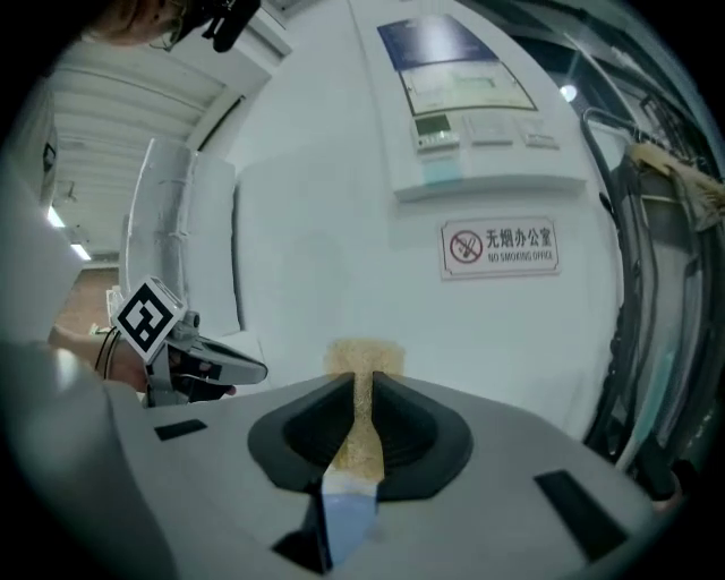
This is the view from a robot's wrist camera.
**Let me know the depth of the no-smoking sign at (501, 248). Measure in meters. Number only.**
0.269

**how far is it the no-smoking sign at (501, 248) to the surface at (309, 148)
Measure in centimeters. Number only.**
56.6

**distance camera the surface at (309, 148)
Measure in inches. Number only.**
16.4

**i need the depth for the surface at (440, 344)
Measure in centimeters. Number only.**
32.4

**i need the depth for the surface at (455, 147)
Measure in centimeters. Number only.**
24.4

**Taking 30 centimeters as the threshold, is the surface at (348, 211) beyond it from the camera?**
yep

